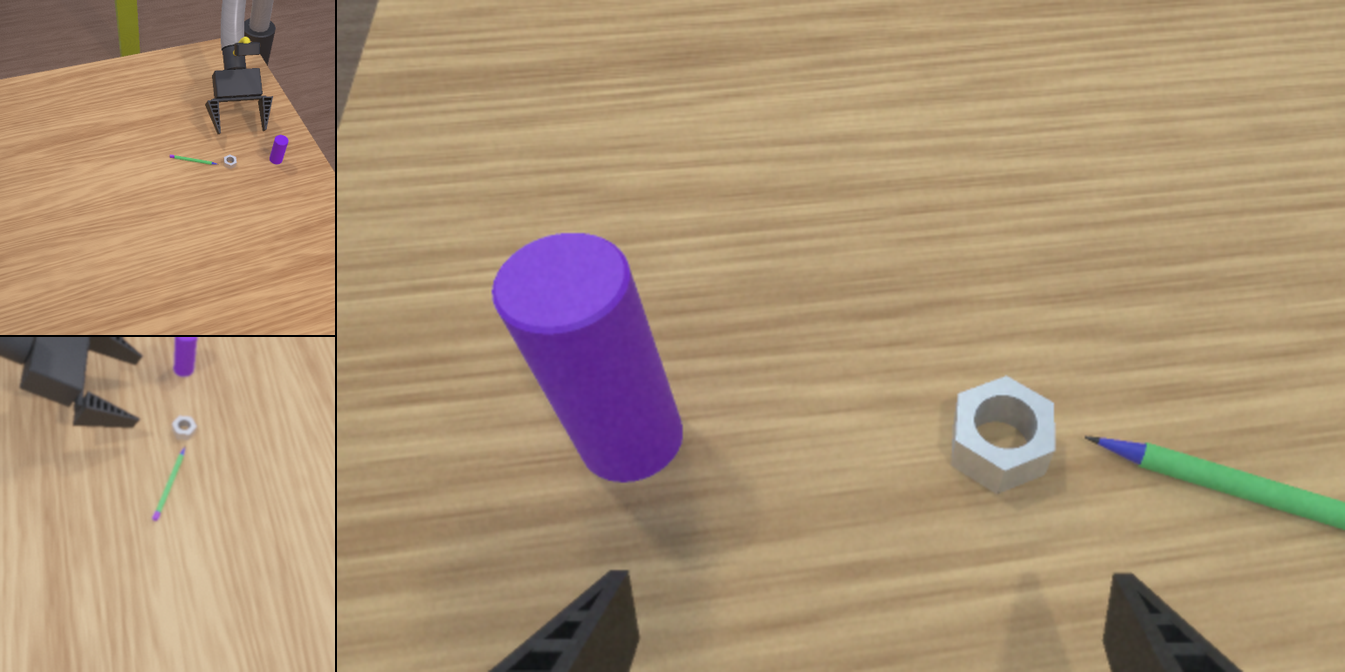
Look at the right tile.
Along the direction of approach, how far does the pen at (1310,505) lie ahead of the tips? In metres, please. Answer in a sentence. The fingertips would draw even with the pen at (1310,505) after a forward move of 0.048 m.
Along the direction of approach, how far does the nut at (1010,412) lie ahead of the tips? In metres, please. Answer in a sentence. The fingertips would draw even with the nut at (1010,412) after a forward move of 0.070 m.
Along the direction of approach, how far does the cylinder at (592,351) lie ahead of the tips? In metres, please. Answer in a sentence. The fingertips would draw even with the cylinder at (592,351) after a forward move of 0.027 m.
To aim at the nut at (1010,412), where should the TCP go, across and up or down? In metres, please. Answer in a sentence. The sideways and vertical offset from the gripper's axis to the nut at (1010,412) is 0.038 m right and 0.009 m up.
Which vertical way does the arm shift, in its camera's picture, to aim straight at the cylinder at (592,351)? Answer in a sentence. Judging by the wrist camera, the tool tip reaches alignment with the cylinder at (592,351) by moving up.
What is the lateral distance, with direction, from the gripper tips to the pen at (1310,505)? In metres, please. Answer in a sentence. Seen from the wrist camera, the pen at (1310,505) is offset from the fingertips by 0.114 m right.
